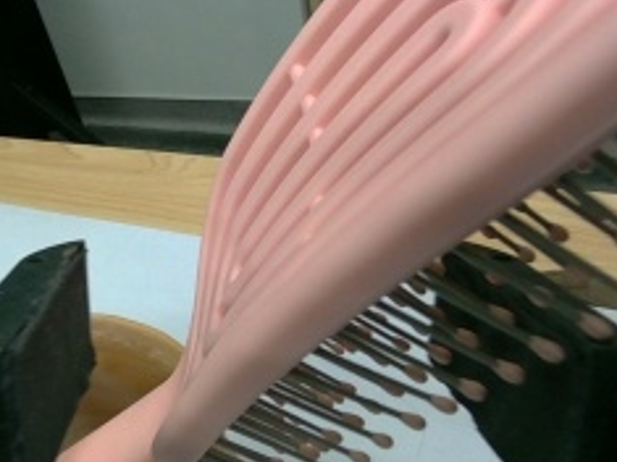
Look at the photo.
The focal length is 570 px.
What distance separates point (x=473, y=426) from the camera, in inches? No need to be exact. 8 in
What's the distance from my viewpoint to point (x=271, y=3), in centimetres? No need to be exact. 129 cm
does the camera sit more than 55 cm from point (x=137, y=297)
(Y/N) N
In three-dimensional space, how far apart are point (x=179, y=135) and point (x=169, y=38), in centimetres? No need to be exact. 25 cm
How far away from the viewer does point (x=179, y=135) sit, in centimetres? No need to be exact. 152 cm
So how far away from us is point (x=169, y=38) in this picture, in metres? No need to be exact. 1.40 m
